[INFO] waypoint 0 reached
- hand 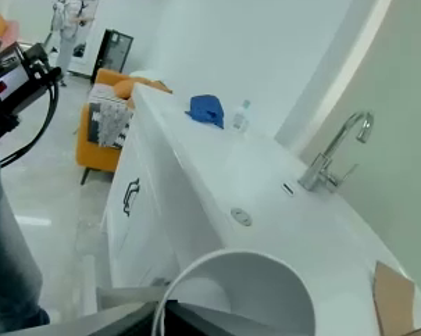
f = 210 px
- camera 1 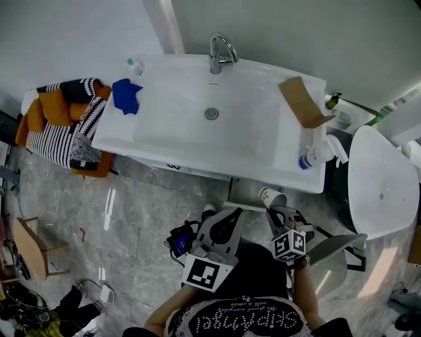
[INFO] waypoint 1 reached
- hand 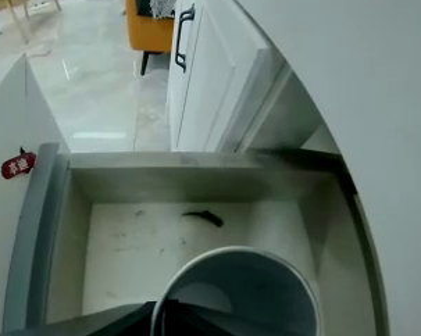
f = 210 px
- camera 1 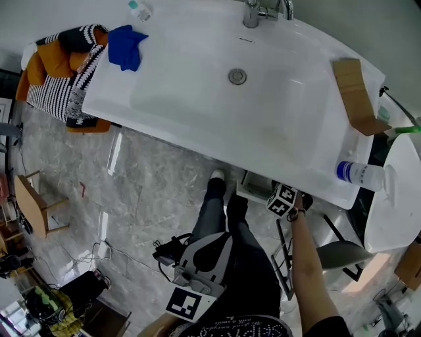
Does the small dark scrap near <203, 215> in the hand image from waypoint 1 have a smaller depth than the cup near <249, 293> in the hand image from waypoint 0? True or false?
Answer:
False.
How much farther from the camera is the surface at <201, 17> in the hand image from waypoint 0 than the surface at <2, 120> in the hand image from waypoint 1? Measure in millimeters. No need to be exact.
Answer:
1554
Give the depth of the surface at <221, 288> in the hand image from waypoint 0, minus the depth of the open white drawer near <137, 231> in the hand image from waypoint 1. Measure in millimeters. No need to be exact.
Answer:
-43
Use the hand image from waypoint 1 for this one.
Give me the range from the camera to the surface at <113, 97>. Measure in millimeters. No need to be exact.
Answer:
961
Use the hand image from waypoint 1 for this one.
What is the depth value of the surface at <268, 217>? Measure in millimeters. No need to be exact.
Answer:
199
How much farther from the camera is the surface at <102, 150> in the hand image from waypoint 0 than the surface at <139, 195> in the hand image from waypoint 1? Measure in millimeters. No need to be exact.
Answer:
960
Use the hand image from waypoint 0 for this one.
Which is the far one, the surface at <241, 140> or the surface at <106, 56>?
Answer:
surface at <106, 56>
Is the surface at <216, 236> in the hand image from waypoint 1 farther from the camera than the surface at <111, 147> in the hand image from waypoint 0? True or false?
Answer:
False.
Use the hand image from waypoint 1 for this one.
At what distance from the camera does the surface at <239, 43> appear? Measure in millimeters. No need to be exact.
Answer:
148
